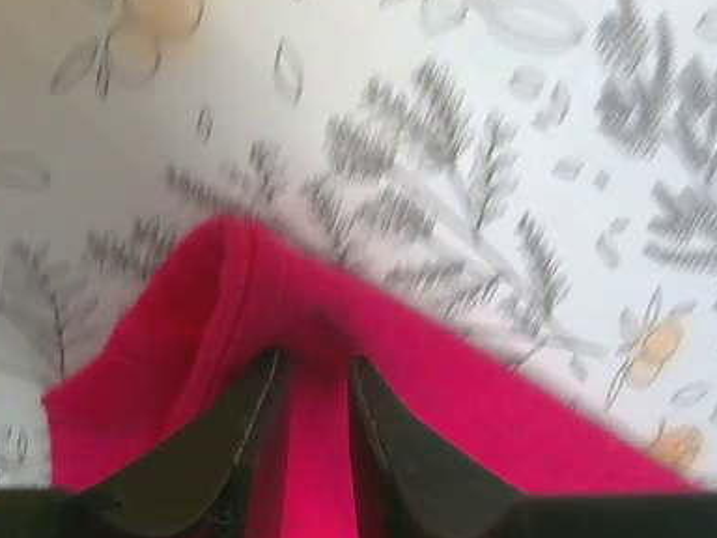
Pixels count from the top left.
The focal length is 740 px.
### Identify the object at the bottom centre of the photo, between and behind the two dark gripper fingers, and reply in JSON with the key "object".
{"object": "folded bright pink fabric"}

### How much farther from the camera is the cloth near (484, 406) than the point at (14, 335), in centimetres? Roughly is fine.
4 cm

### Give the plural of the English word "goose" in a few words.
The plural is "geese".

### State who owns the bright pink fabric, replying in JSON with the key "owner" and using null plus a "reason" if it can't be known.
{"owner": null, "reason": "The photo doesn't show who owns it, so I can't tell."}

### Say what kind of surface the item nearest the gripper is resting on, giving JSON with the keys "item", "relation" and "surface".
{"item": "pink fabric", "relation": "on", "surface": "white surface with a grey leaf and orange berry-like pattern"}

